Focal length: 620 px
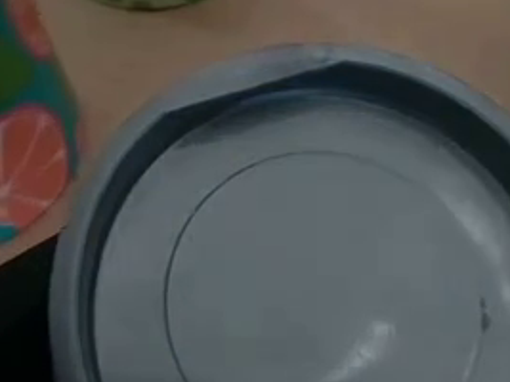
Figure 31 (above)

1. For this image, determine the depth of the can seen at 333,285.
3.1 in
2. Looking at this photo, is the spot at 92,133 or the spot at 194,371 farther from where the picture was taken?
the spot at 92,133
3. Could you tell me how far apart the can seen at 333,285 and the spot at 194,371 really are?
0.8 in
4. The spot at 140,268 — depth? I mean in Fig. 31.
3.2 in
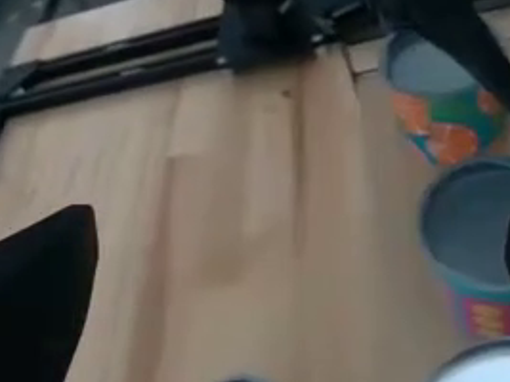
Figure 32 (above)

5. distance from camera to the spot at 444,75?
12.0 in
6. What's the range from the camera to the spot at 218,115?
25.4 in
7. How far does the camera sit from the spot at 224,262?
21.3 in
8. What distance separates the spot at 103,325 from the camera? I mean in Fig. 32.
21.6 in
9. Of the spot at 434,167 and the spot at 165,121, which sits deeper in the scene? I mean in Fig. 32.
the spot at 165,121
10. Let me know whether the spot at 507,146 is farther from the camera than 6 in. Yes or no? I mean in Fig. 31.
no
